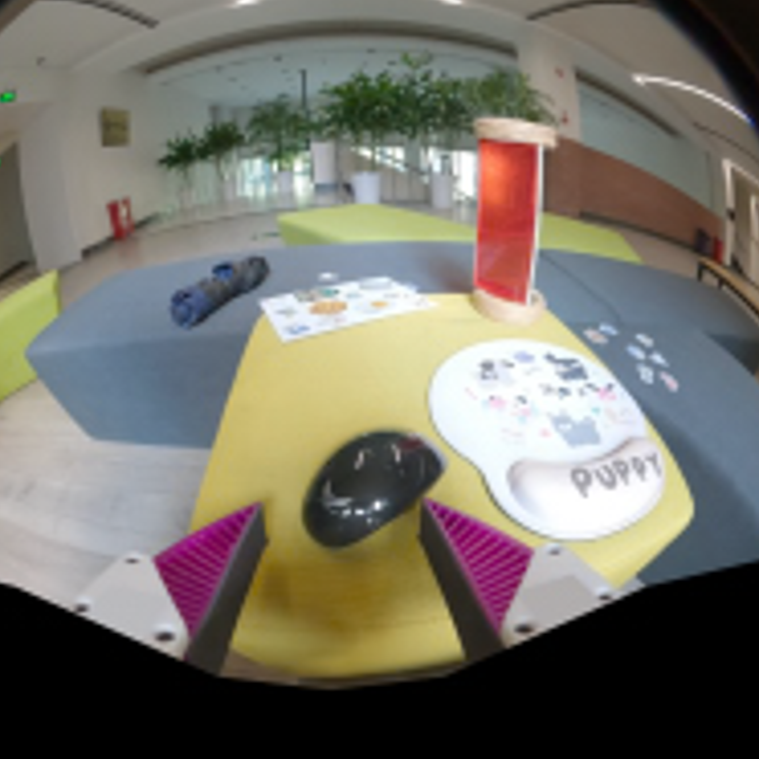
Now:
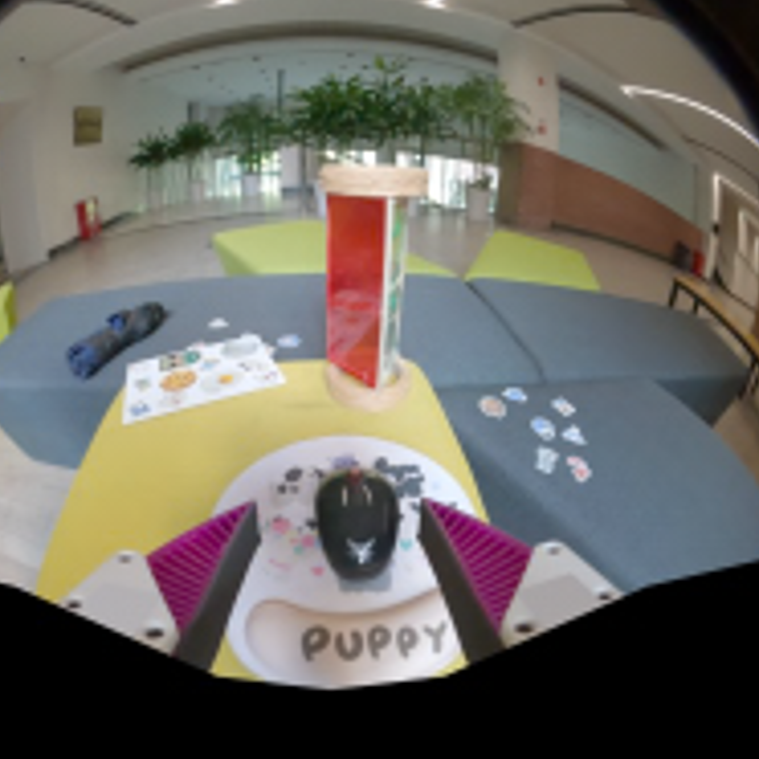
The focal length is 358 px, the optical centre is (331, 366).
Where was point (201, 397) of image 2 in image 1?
[362, 317]
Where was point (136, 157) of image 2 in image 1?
[165, 158]
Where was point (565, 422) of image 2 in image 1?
[649, 349]
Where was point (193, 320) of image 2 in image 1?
[299, 275]
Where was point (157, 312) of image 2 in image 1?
[262, 265]
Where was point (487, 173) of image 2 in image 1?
hidden
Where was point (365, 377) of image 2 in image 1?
[516, 294]
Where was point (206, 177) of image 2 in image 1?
[236, 177]
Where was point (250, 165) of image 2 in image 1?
[280, 164]
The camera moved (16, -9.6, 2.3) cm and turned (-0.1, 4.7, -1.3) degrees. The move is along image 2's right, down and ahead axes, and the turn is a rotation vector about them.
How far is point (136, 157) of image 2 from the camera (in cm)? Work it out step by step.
In image 1: (165, 158)
Lens distortion: too large to triangulate
Estimated depth: about 484.0 cm
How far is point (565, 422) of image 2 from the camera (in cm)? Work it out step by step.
In image 1: (649, 349)
Lens distortion: too large to triangulate
Estimated depth: about 42.6 cm
